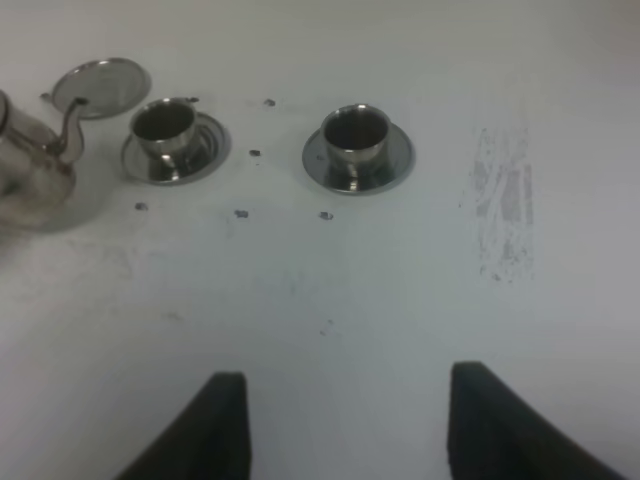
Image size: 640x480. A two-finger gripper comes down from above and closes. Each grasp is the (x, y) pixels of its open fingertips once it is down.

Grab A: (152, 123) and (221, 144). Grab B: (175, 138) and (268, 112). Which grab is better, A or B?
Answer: A

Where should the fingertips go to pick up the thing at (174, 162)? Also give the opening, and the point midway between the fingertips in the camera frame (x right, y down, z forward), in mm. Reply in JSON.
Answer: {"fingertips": [[125, 163], [220, 134]], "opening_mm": 87, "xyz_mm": [-130, -86, 543]}

